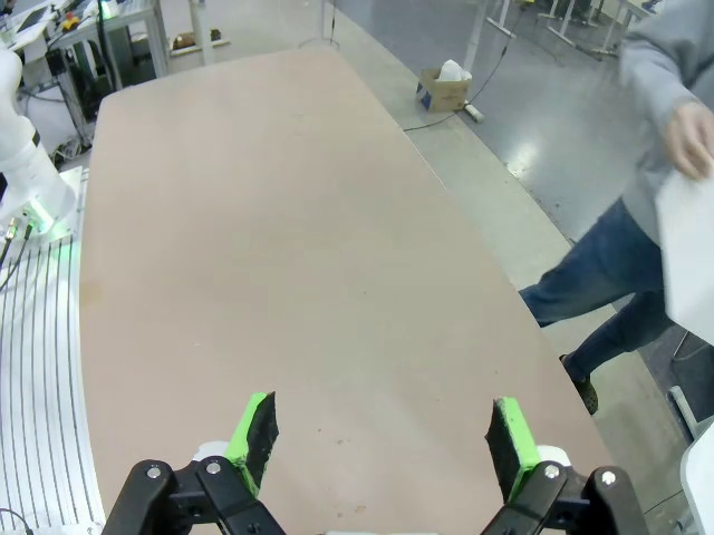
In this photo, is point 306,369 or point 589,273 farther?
point 589,273

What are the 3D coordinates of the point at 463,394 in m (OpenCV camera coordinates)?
(0.128, 0.135, 0.456)

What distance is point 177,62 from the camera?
272.8 centimetres

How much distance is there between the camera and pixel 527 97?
2.678 metres

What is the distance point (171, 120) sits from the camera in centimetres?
72.4

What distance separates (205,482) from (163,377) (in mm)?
419

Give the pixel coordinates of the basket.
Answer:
(693,244)

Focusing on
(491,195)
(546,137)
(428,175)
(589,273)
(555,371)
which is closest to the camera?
(555,371)

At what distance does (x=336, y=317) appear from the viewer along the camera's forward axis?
50.5 centimetres

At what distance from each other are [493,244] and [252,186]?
4.710ft

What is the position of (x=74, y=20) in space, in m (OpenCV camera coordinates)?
(-1.566, -1.447, 1.466)

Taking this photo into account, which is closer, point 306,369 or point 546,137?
point 306,369

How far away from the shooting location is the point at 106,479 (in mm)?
366

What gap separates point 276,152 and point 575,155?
236.6cm

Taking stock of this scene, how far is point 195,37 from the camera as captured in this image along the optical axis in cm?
263.9

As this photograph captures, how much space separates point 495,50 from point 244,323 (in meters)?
3.764

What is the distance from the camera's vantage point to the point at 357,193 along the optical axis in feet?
2.056

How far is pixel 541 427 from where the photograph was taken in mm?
435
